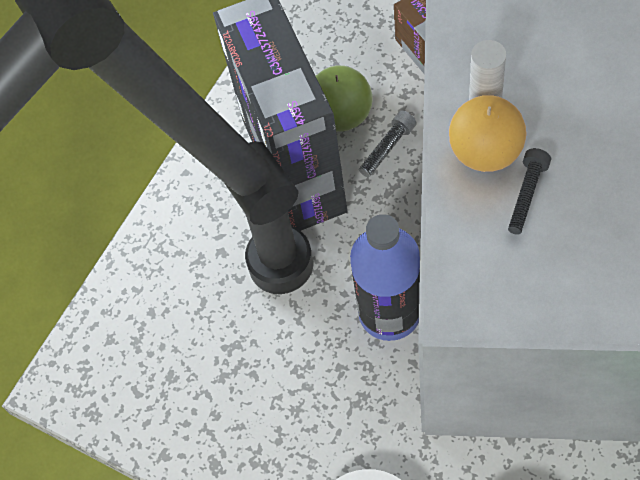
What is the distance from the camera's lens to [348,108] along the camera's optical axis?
1.252 m

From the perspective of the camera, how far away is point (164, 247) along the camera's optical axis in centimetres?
125.8

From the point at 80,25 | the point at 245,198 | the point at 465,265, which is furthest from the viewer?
the point at 245,198

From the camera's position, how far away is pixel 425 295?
3.099ft

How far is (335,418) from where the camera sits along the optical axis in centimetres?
115.2

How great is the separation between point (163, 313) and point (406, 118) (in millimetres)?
344

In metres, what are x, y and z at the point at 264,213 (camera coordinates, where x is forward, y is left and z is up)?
(1.064, 0.052, 0.025)

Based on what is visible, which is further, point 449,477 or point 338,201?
point 338,201

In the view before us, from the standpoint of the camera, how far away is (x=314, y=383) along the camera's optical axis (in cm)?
117.1

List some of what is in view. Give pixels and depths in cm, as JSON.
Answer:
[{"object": "cylinder", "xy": [487, 69], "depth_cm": 95.4}, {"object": "bottle", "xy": [386, 279], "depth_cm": 106.2}]

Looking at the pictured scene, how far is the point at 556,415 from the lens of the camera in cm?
105.9

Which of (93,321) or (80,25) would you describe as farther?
(93,321)

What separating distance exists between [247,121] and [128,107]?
1275mm

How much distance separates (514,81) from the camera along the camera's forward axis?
3.384 feet

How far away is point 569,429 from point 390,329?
0.657 feet

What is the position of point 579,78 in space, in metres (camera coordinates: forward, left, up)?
(1.027, -0.233, 0.145)

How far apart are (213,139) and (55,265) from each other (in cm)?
145.0

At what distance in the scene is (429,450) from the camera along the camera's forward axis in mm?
1129
